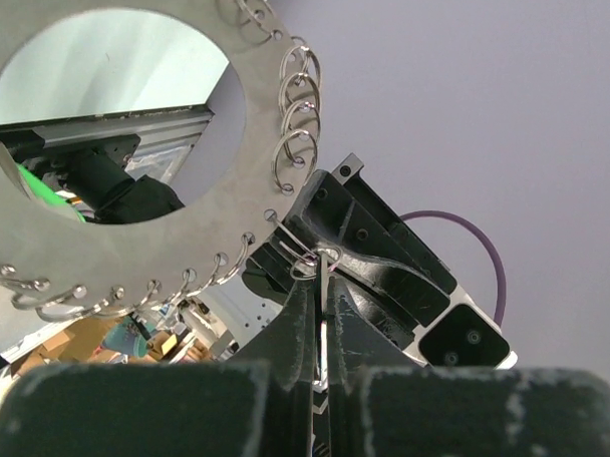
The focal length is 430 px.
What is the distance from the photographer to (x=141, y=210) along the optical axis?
0.52m

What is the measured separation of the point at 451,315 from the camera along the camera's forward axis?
0.25 metres

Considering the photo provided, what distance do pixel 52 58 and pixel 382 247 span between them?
1.222ft

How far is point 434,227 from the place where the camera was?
2.502 feet

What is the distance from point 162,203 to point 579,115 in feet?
2.09

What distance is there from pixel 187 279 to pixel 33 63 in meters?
0.36

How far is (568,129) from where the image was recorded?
2.187 ft

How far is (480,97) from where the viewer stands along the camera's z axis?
688 millimetres

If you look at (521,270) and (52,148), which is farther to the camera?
(521,270)

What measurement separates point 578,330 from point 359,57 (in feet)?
2.07

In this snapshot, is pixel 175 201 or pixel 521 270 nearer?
pixel 175 201

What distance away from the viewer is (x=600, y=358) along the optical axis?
2.539ft

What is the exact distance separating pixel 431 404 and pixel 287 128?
5.23 inches

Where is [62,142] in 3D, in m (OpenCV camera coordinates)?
(-0.271, -0.096, 0.494)

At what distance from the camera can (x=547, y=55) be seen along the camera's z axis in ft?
2.11

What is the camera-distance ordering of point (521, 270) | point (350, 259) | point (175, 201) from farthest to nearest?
point (521, 270)
point (175, 201)
point (350, 259)

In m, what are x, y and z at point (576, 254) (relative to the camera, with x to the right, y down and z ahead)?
(0.472, 0.044, 0.722)

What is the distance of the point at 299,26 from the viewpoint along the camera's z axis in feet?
2.38

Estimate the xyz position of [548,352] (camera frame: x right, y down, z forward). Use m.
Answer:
(0.465, 0.237, 0.797)

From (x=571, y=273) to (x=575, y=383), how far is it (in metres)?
0.84

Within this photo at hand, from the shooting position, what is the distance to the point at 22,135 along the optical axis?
0.45 metres

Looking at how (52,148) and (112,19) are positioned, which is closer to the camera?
(112,19)

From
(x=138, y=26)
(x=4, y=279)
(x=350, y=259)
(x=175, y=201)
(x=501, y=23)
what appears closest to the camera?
(x=4, y=279)
